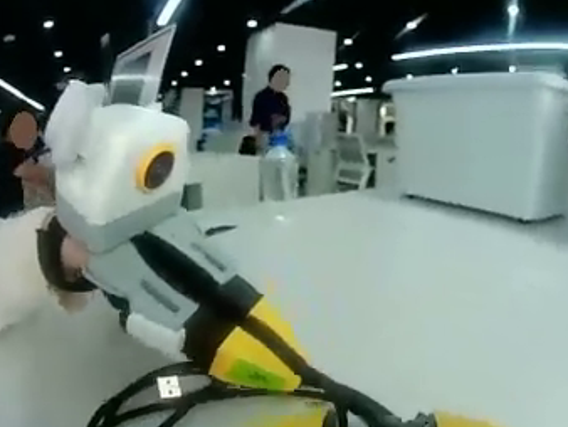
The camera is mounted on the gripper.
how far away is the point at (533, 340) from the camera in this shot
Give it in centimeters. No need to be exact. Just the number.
20
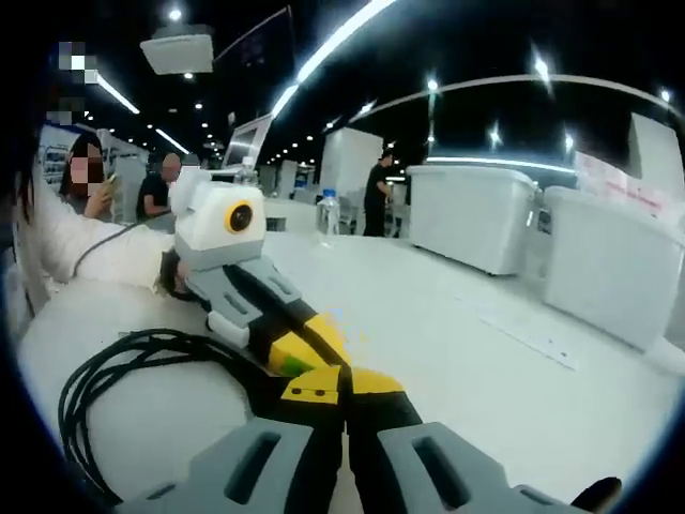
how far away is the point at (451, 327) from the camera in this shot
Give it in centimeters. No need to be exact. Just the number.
24
